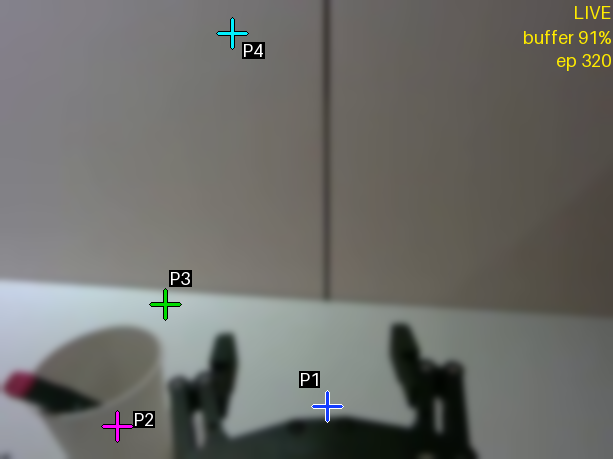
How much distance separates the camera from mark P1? 37.8 centimeters
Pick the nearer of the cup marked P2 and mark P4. The cup marked P2
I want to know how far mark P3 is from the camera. 53.6 centimeters
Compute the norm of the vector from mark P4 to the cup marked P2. 38.1 centimeters
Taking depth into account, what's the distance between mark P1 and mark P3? 28.1 centimeters
